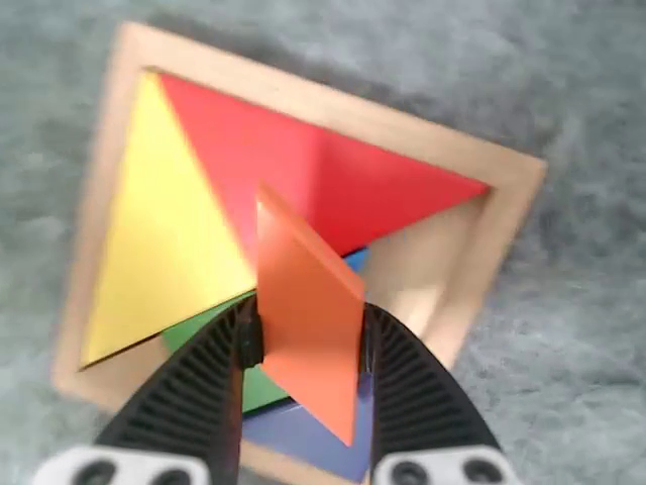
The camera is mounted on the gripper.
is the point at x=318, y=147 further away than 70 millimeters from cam Yes.
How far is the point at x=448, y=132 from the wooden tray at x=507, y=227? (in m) Around 0.030 meters.
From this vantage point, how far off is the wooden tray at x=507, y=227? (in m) Maybe 0.122 meters.
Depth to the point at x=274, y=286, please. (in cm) Looks like 11.6 centimeters.
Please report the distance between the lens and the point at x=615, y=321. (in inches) That's 5.2 inches.
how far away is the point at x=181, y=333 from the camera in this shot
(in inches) Close to 5.7 inches.
